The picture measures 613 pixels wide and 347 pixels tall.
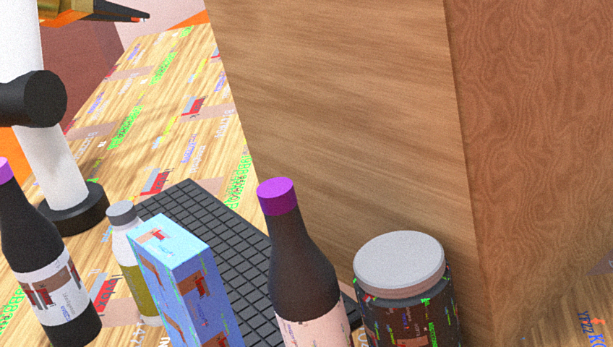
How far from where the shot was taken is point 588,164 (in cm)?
71.5

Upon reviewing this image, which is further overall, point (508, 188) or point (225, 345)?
point (225, 345)

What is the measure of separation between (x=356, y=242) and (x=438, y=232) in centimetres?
13.5

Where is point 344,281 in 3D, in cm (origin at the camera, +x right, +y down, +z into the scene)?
(4.2, 12.1, 84.3)

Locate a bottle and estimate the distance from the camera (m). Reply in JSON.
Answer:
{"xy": [300, 275], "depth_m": 0.616}

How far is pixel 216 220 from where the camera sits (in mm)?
987

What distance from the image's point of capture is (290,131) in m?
0.77

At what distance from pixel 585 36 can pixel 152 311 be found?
1.743 ft

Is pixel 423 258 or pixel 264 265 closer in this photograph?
pixel 423 258

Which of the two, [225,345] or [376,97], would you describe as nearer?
[376,97]

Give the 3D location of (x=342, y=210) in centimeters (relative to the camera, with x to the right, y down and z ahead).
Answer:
(3.7, 3.8, 77.0)

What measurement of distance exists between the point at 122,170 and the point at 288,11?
2.055 ft

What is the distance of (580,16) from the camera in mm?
640

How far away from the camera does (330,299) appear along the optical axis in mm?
633

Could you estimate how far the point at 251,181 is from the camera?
42.87 inches

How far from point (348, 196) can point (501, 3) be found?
260 mm

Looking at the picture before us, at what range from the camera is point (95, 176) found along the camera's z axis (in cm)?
121.9

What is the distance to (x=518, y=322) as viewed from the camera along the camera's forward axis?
2.314ft
